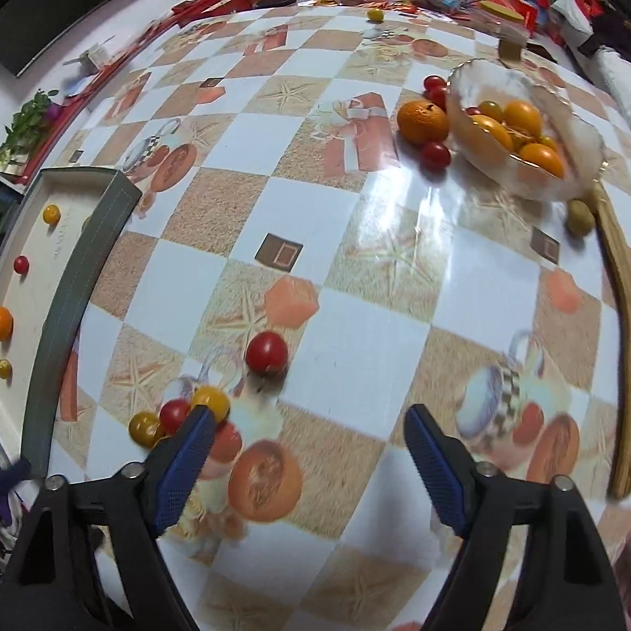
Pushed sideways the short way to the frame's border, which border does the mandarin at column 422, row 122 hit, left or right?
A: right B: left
A: right
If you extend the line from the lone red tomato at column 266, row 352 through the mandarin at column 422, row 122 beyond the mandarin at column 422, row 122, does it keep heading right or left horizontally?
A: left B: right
B: right
